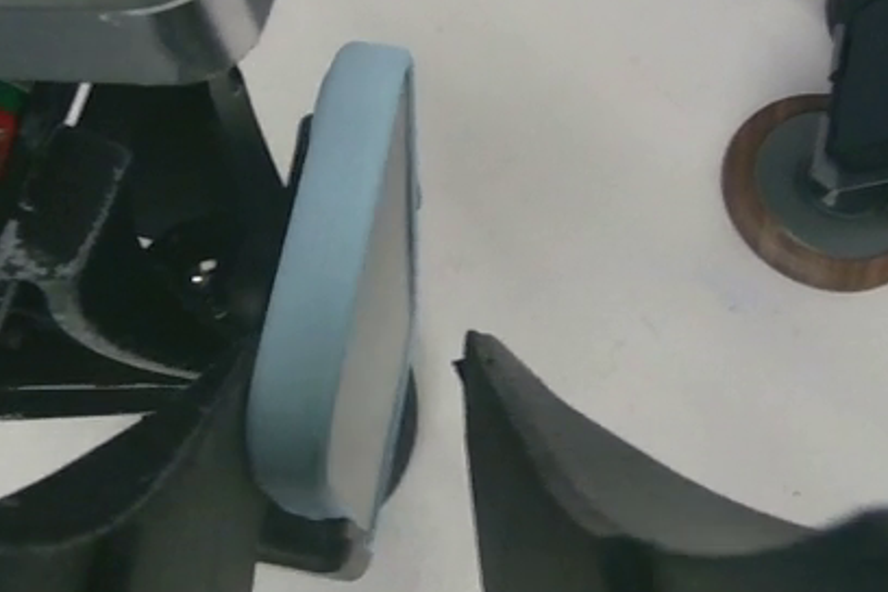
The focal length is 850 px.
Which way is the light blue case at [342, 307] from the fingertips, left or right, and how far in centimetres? 0.3 cm left, approximately.
